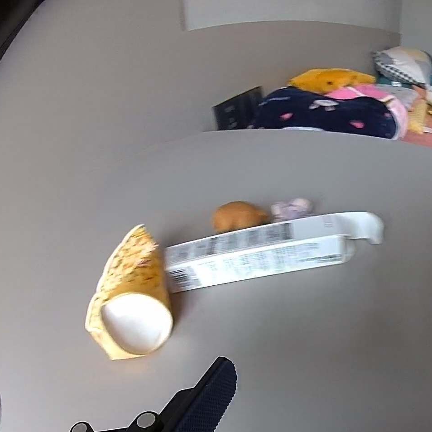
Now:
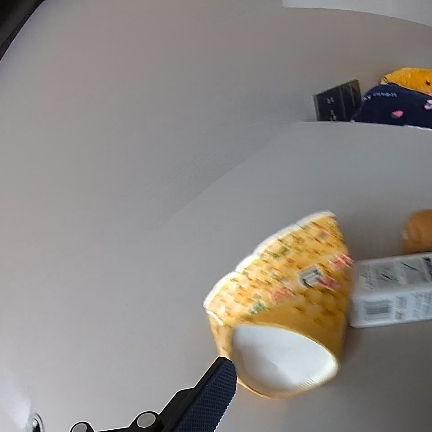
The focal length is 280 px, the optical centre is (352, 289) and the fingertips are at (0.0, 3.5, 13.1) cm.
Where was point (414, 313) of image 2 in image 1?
[206, 279]
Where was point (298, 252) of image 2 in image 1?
[127, 257]
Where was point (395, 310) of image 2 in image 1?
[192, 278]
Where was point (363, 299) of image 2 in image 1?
[168, 271]
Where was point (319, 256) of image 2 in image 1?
[139, 253]
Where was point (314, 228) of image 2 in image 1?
[133, 239]
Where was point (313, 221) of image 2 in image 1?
[131, 234]
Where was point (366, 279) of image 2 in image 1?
[172, 257]
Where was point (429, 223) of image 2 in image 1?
[227, 212]
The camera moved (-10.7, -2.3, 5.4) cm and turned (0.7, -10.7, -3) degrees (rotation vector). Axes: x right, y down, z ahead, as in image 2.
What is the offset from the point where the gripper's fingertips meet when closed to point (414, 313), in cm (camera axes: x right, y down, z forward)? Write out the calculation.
Same point in image 1: (206, 279)
Lens distortion: too large to triangulate
Depth ~ 15.3 cm
Right of the camera = (x - centre x) * depth / focal length = (414 - 352) * 15.3 / 280 = 3.4 cm
Down from the camera = (y - centre y) * depth / focal length = (313 - 289) * 15.3 / 280 = 1.3 cm
Offset = (right, down, depth) - fingertips = (3.4, 1.3, 15.3) - (0.0, 3.5, 13.1) = (3.4, -2.2, 2.2) cm
Between the fingers? no
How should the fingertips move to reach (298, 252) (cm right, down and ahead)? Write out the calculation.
Same point in image 1: (127, 257)
Lens distortion: too large to triangulate
Depth ~ 14.1 cm
Right of the camera = (x - centre x) * depth / focal length = (298 - 352) * 14.1 / 280 = -2.7 cm
Down from the camera = (y - centre y) * depth / focal length = (252 - 289) * 14.1 / 280 = -1.9 cm
Offset = (right, down, depth) - fingertips = (-2.7, -1.9, 14.1) - (0.0, 3.5, 13.1) = (-2.7, -5.4, 1.0) cm
Between the fingers? no
